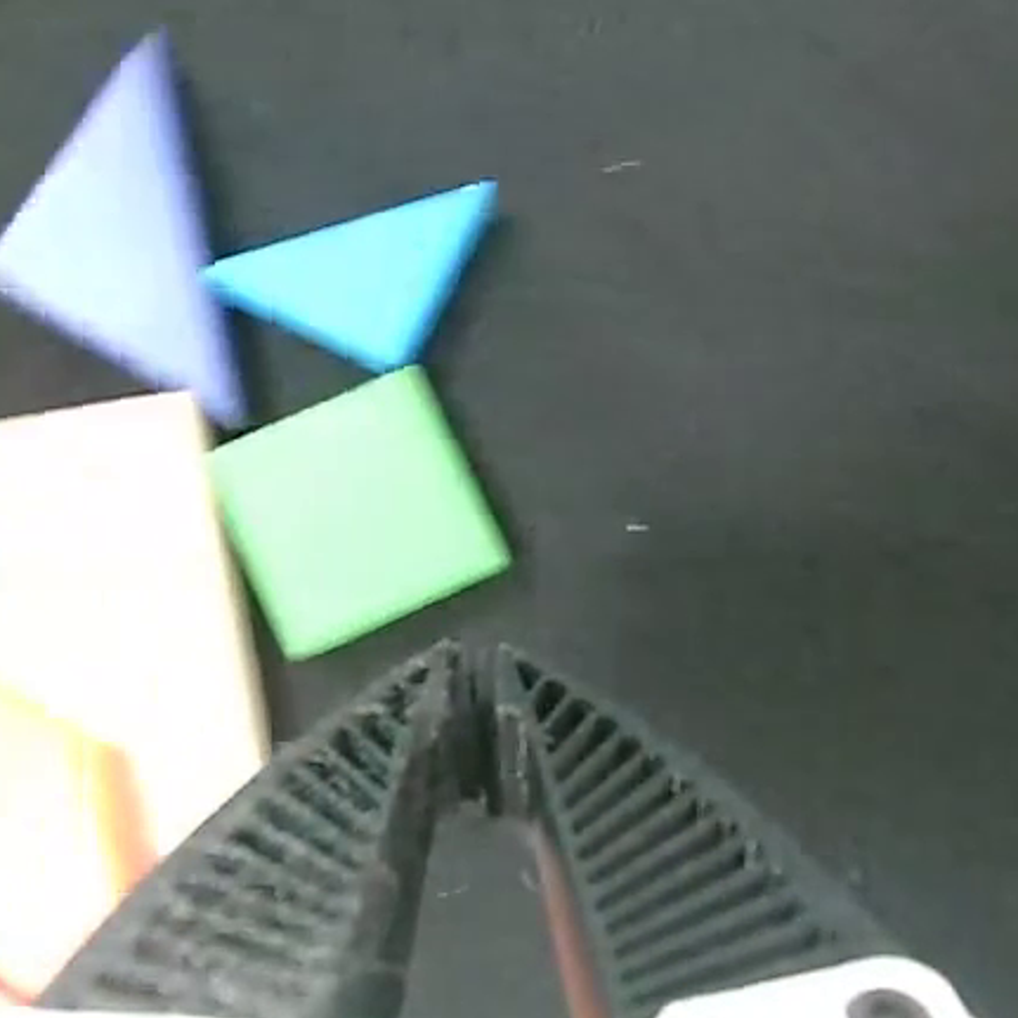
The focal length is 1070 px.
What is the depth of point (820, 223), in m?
0.182
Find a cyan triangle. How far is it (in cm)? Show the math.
Location: (364, 272)
Opposite edges: (347, 220), (391, 369)
Size in the image = √((391 − 347)² + (369 − 220)²) = 155 px
Real size ≈ 2.6 cm
Distance from the camera = focal length × real size ÷ size in the image = 1070 × 2.6 ÷ 155 = 17.9 cm
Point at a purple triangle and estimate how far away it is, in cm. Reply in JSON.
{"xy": [114, 220], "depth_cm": 17.8}
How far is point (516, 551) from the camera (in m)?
0.175
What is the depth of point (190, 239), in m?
0.181
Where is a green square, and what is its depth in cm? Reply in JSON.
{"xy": [355, 513], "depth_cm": 17.0}
